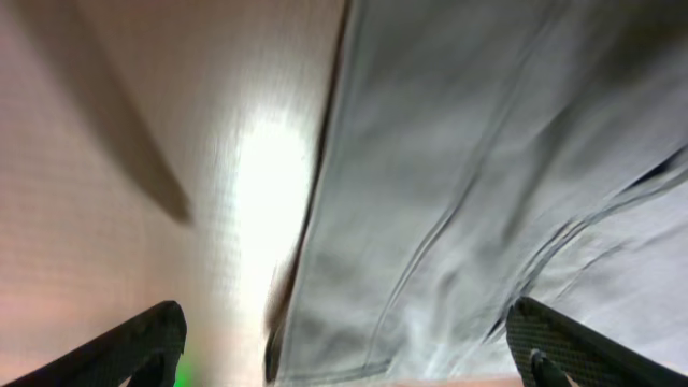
Say the depth of the spot at [306, 124].
around 8.9 cm
What depth would a depth sensor at the camera report for the spot at [643, 135]?
around 10.9 cm
The spot at [44, 218] is less than 6.3 cm from camera, true?
no
How far away from the viewer does the spot at [253, 30] sit?
around 7.2 cm
Please determine how far apart the spot at [511, 157] and the spot at [44, 218] are.
around 13.5 cm
What depth does the camera see the spot at [622, 55] at?
around 8.9 cm
Give me the range from the camera to the spot at [511, 157].
around 10.6 cm
